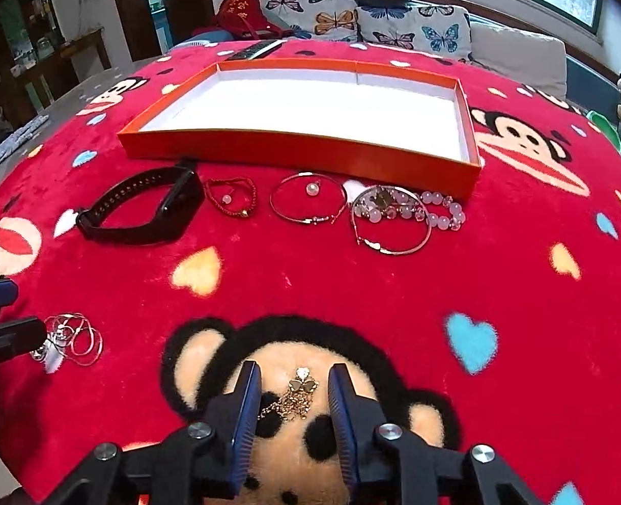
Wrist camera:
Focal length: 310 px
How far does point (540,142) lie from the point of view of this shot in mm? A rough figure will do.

268 mm

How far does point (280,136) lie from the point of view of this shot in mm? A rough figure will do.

198 mm

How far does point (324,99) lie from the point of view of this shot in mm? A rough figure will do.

295 mm

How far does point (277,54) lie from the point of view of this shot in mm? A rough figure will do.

424 mm

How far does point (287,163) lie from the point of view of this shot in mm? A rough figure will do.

214 mm

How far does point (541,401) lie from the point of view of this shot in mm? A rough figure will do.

110 mm

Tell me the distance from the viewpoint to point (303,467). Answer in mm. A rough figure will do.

102 mm

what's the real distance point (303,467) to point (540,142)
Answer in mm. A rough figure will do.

377 mm

